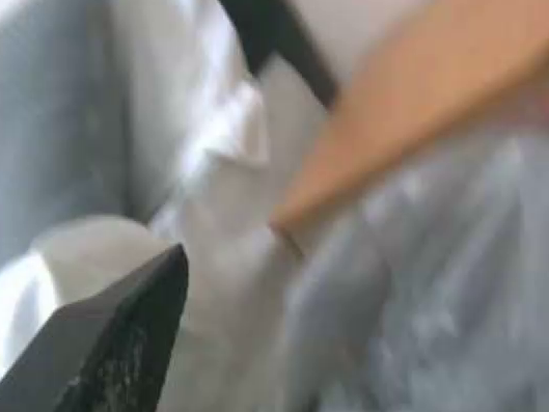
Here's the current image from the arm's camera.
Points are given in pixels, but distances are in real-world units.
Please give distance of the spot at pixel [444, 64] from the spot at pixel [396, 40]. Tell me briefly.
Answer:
23.4cm or so.
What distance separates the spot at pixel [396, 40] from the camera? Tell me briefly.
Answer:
I'd say 72.3cm.
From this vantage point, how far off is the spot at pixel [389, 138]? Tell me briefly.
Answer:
The camera is 50.2cm from the spot at pixel [389, 138].
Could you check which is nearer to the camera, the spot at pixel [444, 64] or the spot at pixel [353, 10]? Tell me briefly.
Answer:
The spot at pixel [444, 64] is nearer the lens.
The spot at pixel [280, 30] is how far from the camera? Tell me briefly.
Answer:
It's 88.0cm away.
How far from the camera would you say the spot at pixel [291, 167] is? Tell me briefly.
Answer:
Estimated at 78.1cm.
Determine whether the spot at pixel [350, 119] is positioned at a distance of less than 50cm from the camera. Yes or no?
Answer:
no
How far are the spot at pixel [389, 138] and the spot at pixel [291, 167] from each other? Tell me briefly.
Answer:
It comes to 29.3cm.
